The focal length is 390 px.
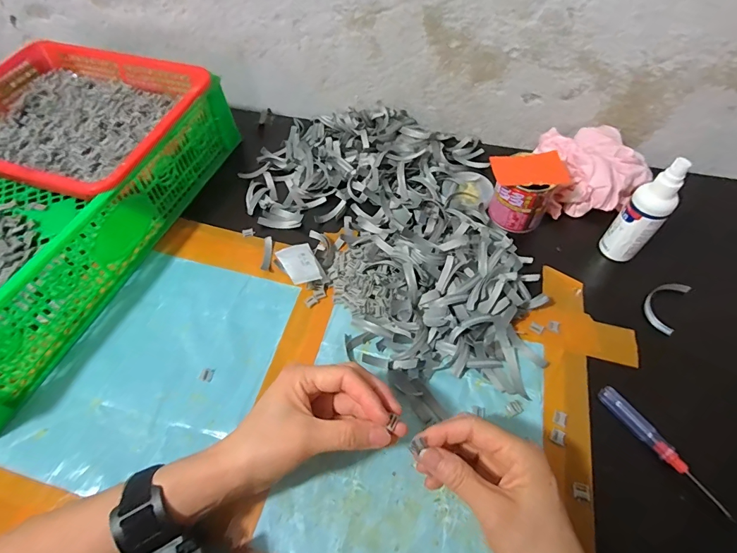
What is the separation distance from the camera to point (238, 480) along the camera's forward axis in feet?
0.901

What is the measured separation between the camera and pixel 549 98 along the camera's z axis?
1.697ft

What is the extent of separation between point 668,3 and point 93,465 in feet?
2.349

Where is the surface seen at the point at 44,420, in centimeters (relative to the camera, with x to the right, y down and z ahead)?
(-30.3, 13.4, 36.8)

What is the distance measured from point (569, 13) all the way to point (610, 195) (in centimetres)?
21.0

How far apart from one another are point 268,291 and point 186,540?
238mm

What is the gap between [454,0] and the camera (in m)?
0.458

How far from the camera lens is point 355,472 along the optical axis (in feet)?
1.117

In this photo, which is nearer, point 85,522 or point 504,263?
point 85,522

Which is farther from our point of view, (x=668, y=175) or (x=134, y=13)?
(x=134, y=13)

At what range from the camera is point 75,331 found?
0.418 metres

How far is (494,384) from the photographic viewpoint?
15.00 inches

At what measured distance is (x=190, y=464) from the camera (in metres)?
0.285

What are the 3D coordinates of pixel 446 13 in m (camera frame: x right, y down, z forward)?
(0.093, -0.313, 0.470)

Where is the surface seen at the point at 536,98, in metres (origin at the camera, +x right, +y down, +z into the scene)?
(0.222, -0.236, 0.523)

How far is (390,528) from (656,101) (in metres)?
0.567

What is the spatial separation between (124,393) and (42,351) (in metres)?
0.099

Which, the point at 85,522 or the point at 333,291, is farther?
the point at 333,291

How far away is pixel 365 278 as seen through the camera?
43.7 cm

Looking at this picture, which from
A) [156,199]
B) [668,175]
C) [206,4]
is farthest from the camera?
[206,4]

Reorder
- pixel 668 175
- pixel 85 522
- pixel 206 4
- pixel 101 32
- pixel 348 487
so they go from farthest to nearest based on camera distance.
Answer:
pixel 101 32, pixel 206 4, pixel 668 175, pixel 348 487, pixel 85 522

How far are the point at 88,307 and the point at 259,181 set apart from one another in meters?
0.254

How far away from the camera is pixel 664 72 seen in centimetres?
46.1
